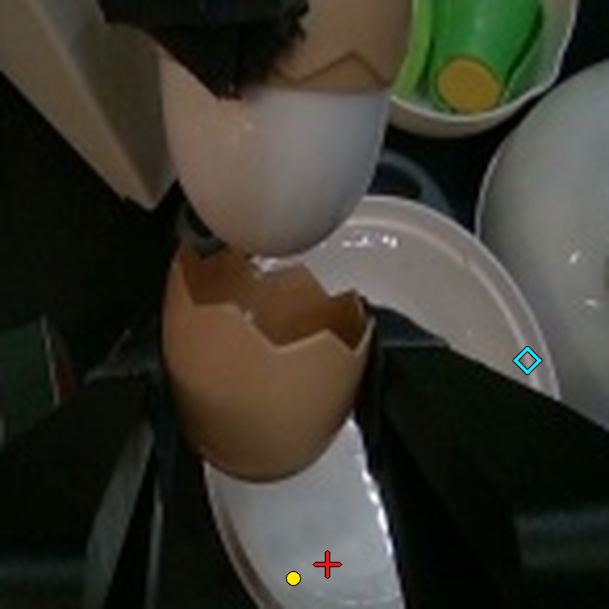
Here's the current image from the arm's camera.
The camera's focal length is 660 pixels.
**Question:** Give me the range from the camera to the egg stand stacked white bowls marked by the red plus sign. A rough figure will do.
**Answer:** 25 cm

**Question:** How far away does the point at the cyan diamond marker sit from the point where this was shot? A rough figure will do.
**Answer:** 23 cm

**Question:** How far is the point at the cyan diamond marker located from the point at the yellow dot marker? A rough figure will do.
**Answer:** 10 cm

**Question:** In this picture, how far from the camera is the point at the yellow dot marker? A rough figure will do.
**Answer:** 24 cm

